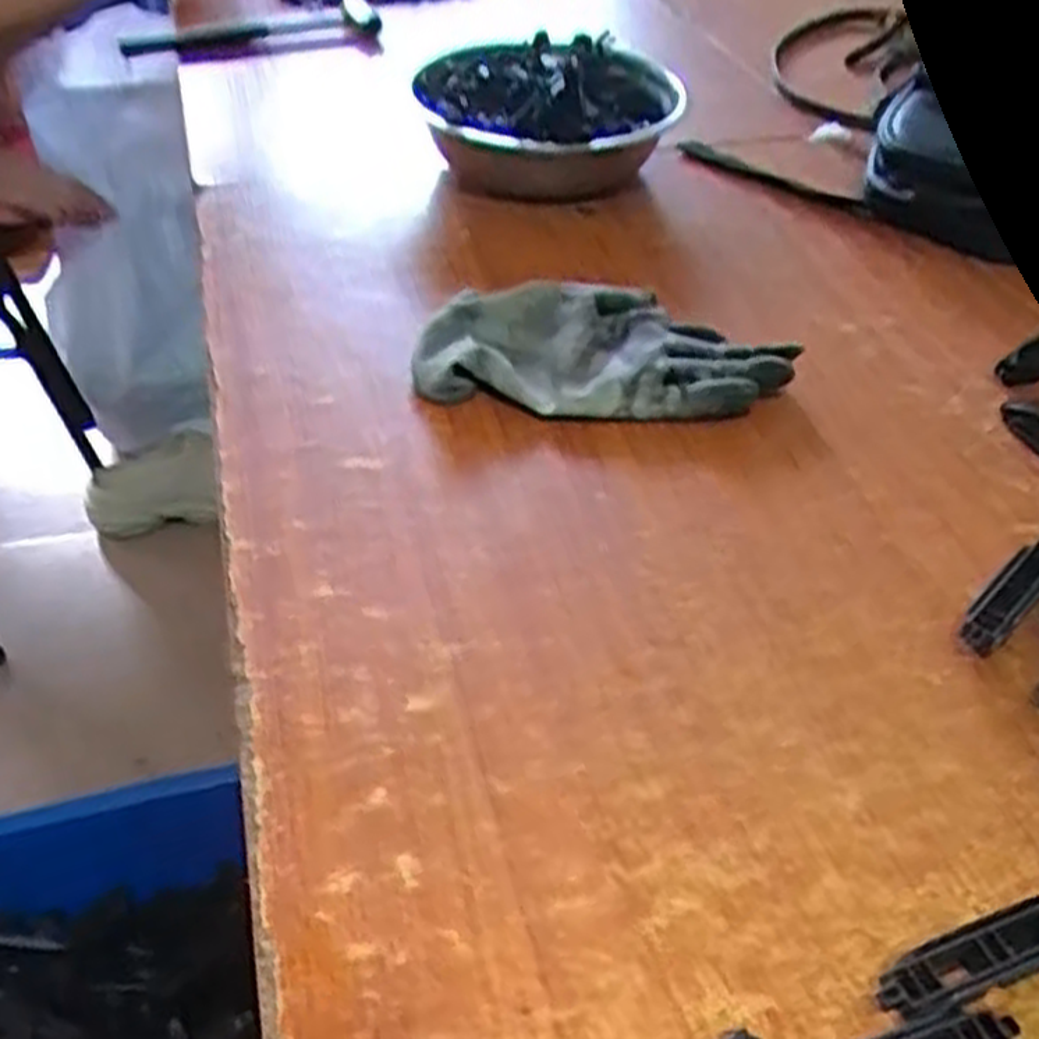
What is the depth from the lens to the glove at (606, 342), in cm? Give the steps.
Opposite edges: (416, 339), (795, 366)
Actual span parallel to the image plane ≈ 21.5 cm
Apparent span = √((795 − 416)² + (366 − 339)²) = 380 px
Focal length ≈ 1090 px
Distance from the camera = focal length × actual span ÷ apparent span = 1090 × 21.5 ÷ 380 = 61.7 cm
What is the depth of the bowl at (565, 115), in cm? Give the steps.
Opposite edges: (431, 137), (685, 85)
Actual span parallel to the image plane ≈ 19.5 cm
Apparent span = √((685 − 431)² + (137 − 85)²) = 259 px
Distance from the camera = focal length × actual span ÷ apparent span = 1090 × 19.5 ÷ 259 = 82.1 cm
